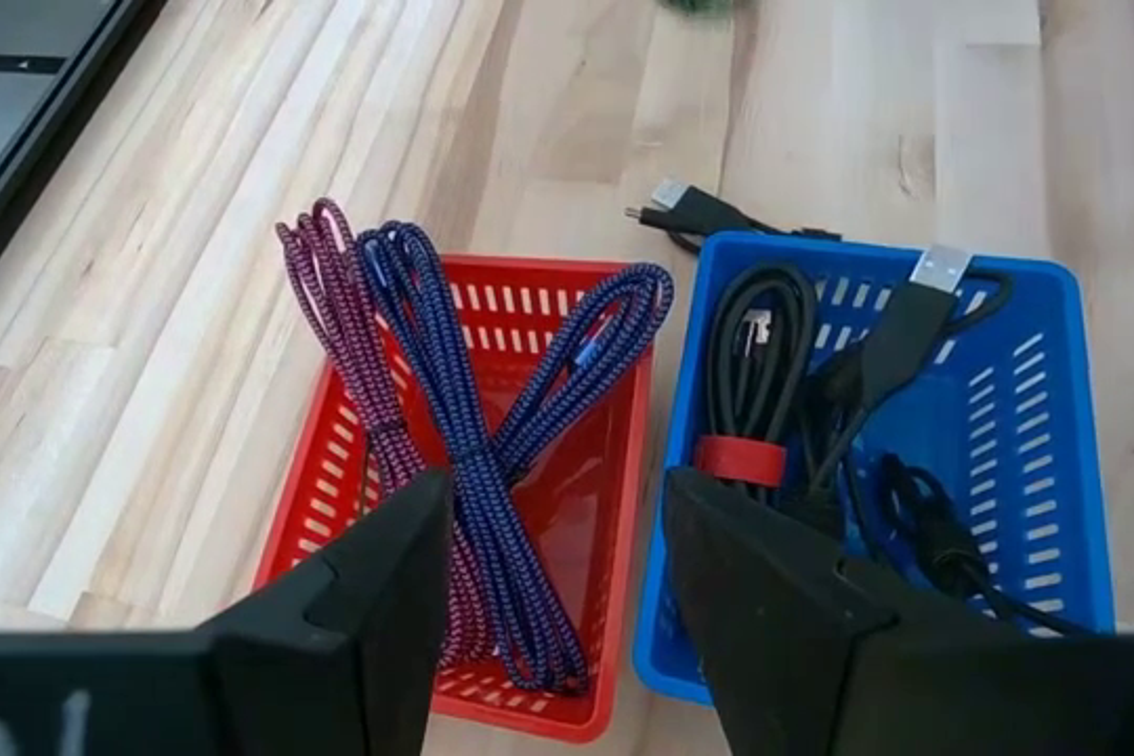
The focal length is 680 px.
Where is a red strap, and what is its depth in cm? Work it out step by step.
Location: (736, 458)
Endpoints: (694, 449), (782, 468)
Span in the image = sqrt((782 - 694)**2 + (468 - 449)**2) = 90 px
Physical span ~ 2.8 cm
Depth = focal length * physical span / span in the image = 680 * 2.8 / 90 = 21.2 cm
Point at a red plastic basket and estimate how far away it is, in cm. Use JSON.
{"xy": [576, 496], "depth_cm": 26.2}
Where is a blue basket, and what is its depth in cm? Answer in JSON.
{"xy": [988, 421], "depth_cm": 23.2}
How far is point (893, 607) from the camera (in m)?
0.063
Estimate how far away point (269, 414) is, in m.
0.307
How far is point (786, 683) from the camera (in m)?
0.070
